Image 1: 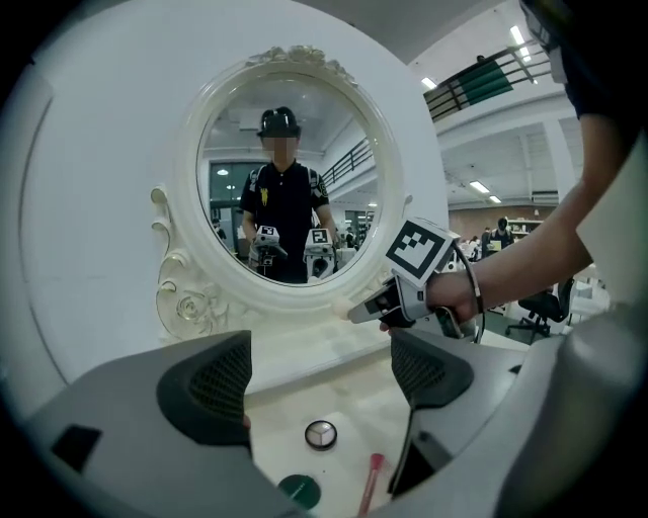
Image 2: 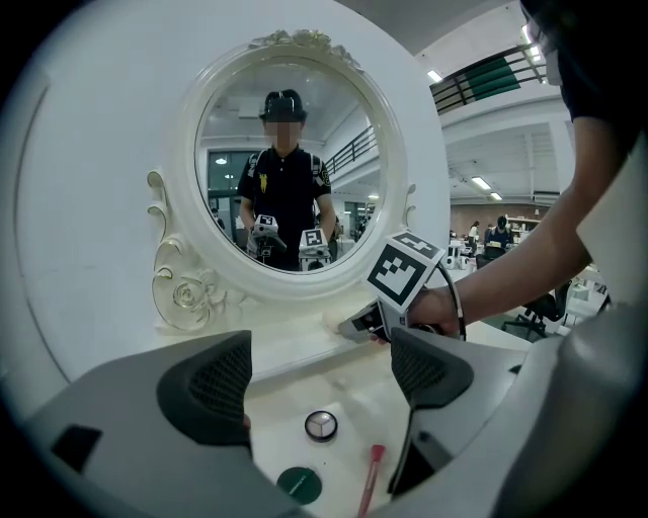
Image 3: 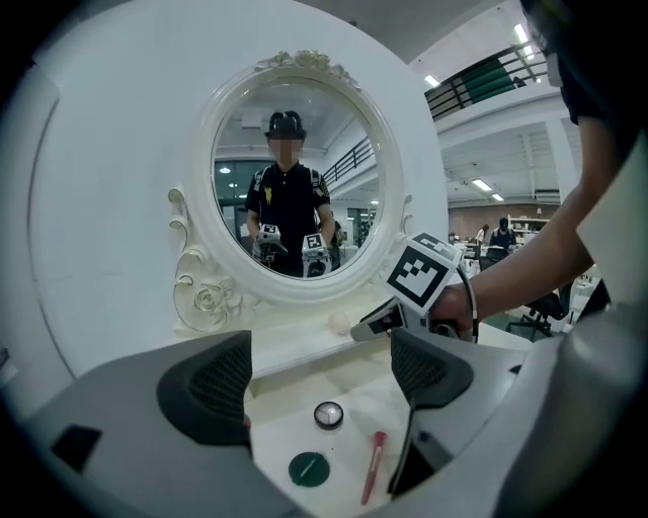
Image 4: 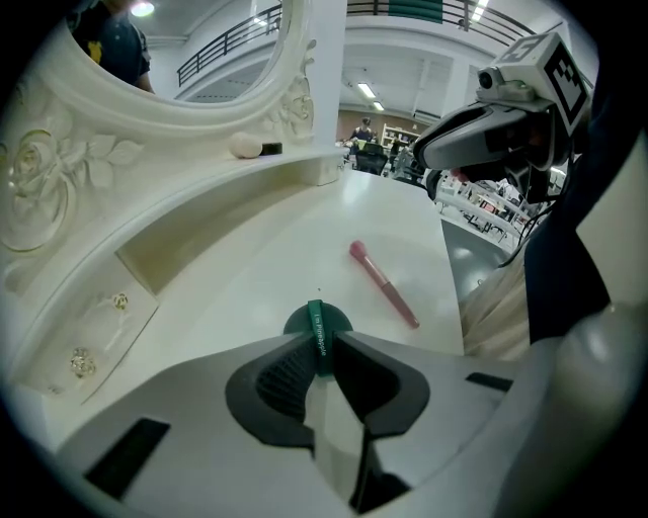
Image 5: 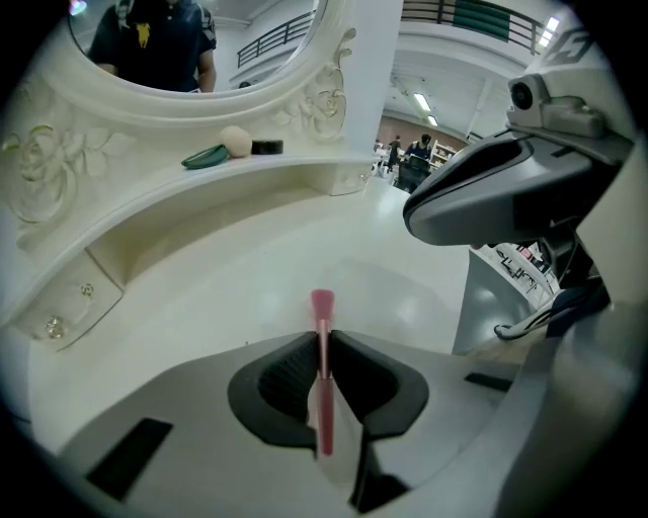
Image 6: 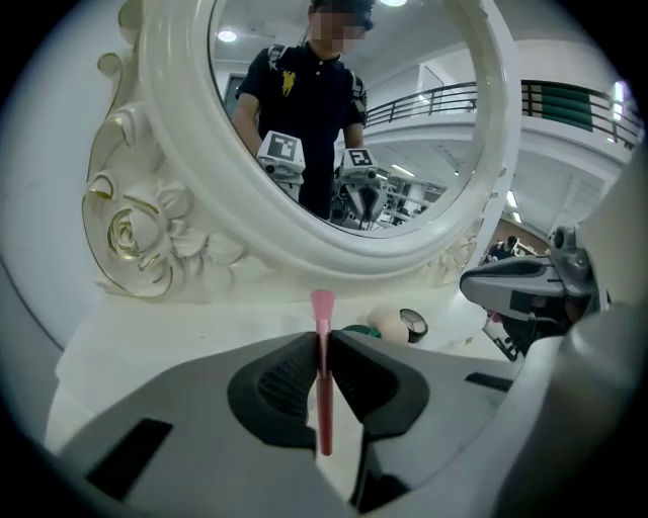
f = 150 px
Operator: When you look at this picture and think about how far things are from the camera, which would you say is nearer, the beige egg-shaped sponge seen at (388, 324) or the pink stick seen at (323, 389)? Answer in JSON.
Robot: {"result": "pink stick"}
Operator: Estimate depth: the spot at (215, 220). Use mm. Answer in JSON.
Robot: {"result_mm": 114}
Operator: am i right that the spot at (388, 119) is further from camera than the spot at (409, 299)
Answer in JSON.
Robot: {"result": true}
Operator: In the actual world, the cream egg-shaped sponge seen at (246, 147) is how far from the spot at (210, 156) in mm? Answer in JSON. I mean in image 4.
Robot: {"result_mm": 87}
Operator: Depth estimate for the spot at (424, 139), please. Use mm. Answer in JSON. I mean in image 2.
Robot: {"result_mm": 446}
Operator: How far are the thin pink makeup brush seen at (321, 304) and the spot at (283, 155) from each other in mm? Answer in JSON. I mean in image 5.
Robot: {"result_mm": 204}
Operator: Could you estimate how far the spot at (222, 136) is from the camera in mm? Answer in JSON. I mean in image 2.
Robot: {"result_mm": 3270}
